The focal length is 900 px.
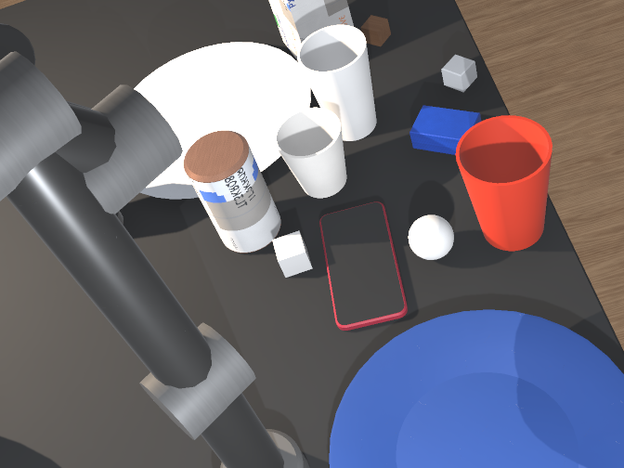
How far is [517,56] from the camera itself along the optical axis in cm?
216.7

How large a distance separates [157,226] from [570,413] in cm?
47.9

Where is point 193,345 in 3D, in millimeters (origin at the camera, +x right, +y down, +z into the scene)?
(-78, 73, 591)

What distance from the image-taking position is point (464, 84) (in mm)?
992

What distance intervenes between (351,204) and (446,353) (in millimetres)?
212

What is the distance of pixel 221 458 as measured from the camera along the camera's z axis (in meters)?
0.689

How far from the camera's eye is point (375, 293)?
856mm

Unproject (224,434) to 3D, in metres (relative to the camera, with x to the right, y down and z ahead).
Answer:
(-0.063, 0.145, 0.652)

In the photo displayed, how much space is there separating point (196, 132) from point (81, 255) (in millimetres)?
567

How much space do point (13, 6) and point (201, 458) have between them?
2.747ft

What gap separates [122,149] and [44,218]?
0.192 ft

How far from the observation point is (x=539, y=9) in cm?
224.5

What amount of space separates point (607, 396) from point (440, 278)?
0.191 meters

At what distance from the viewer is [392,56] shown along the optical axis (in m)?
1.063

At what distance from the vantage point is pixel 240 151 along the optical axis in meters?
0.852

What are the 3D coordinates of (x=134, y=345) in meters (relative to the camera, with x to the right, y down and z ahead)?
(-0.113, 0.071, 0.572)

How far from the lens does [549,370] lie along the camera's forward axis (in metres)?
0.765

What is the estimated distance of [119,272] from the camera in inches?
20.78
